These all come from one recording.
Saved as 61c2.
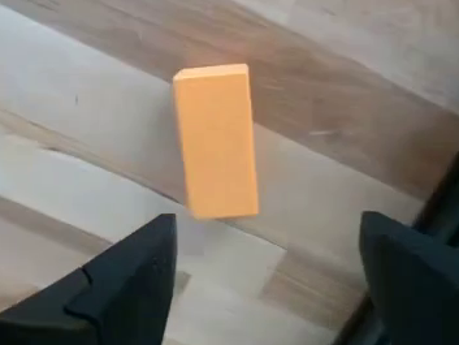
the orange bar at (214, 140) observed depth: 17 centimetres
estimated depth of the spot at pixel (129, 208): 22 centimetres
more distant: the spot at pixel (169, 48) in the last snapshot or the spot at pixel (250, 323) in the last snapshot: the spot at pixel (250, 323) in the last snapshot
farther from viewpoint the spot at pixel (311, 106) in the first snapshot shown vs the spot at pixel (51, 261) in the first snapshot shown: the spot at pixel (51, 261) in the first snapshot shown
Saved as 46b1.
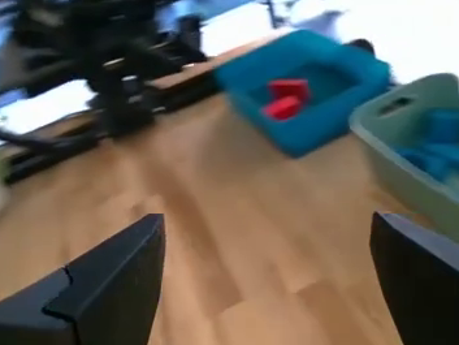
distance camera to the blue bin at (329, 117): 55 centimetres
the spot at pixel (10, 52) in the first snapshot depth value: 19 centimetres
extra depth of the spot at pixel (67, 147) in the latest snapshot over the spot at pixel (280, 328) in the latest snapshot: 37 centimetres
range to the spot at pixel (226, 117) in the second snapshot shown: 71 centimetres
